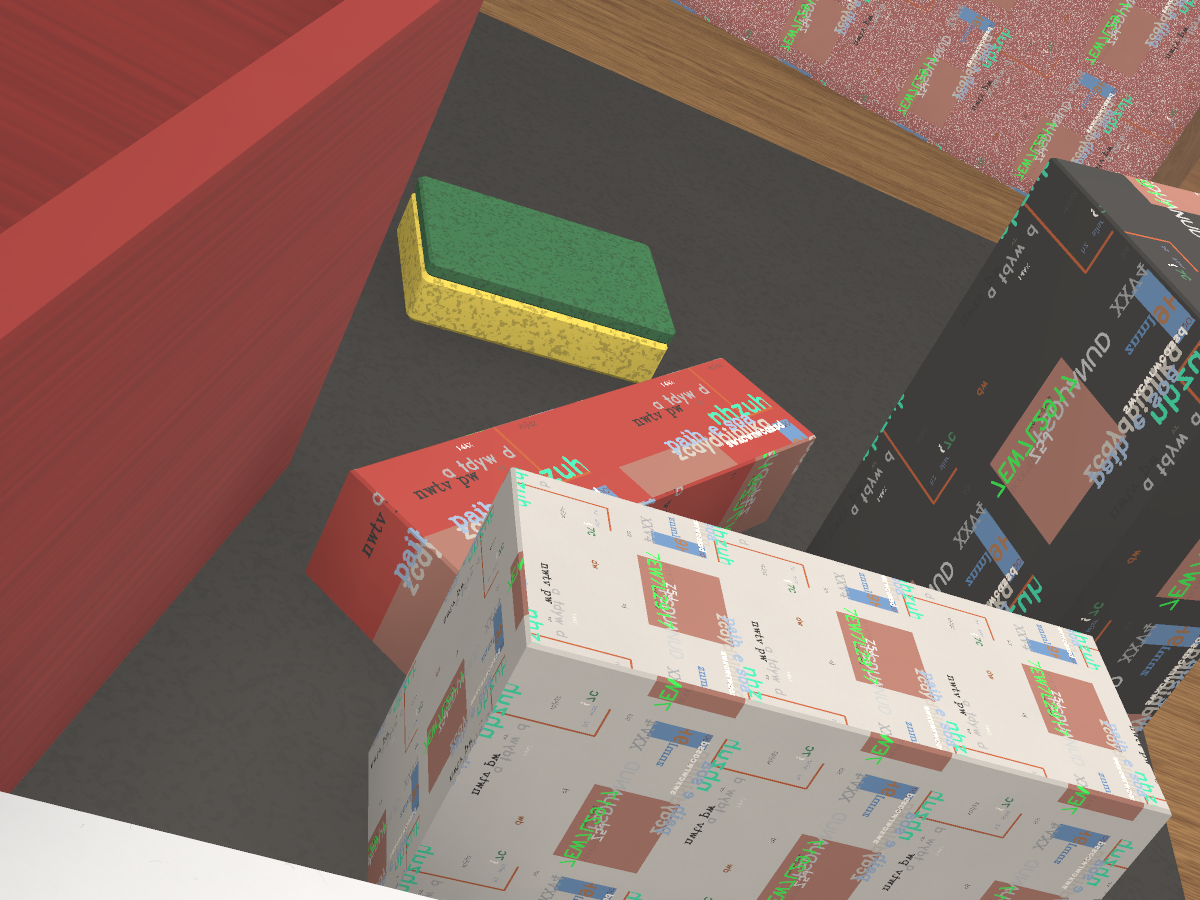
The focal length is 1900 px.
Prompt: Which would the camera see as farther away: the sponge at (x=532, y=282) or the box at (x=740, y=727)?
(a) the sponge
(b) the box
Response: a

Prompt: The point at (x=466, y=767) is how far from the camera?
(a) 10.5 centimetres
(b) 16.4 centimetres
(c) 25.6 centimetres
(d) 40.1 centimetres
Response: d

Prompt: Is the point at (x=337, y=898) nearer the camera than the point at (x=879, y=524), or is it the reverse?
(a) the point at (x=879, y=524)
(b) the point at (x=337, y=898)
Response: b

